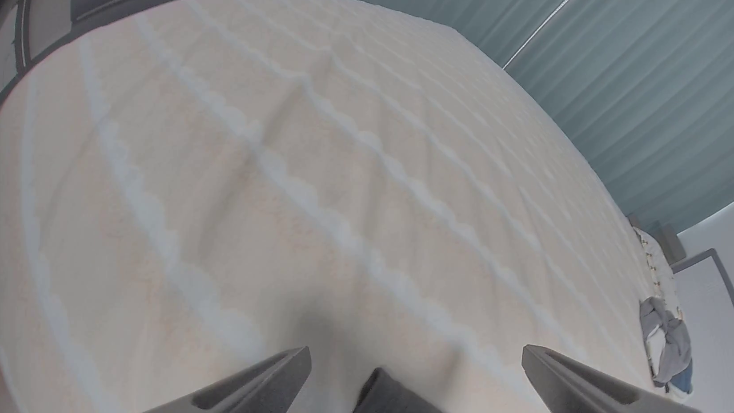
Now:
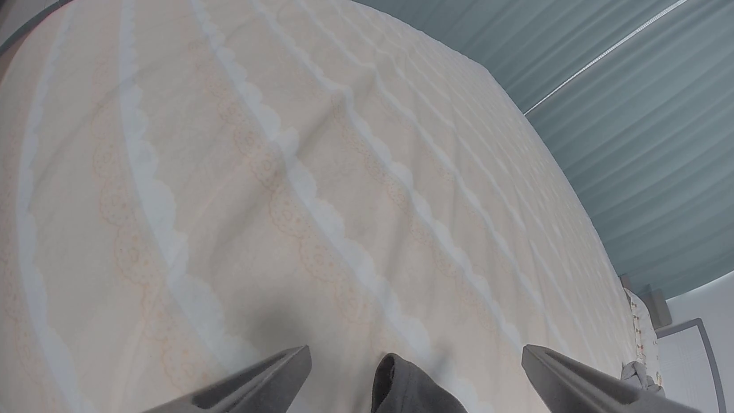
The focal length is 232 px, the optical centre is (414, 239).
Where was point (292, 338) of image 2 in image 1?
[283, 304]
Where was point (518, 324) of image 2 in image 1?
[515, 267]
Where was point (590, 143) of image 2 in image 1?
[575, 85]
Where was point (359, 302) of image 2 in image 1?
[342, 262]
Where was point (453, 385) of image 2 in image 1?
[449, 331]
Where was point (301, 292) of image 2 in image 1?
[284, 260]
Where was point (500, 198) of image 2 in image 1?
[480, 149]
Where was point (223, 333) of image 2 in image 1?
[221, 307]
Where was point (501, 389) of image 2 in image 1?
[504, 332]
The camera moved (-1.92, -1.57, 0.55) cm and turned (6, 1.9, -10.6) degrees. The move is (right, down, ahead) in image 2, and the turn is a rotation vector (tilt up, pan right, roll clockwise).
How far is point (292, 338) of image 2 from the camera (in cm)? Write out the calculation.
Same point in image 1: (283, 304)
Lens distortion: too large to triangulate
Depth by eye ≈ 9.2 cm
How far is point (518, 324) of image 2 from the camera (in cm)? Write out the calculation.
Same point in image 1: (515, 267)
Lens distortion: too large to triangulate
Depth by eye ≈ 20.5 cm
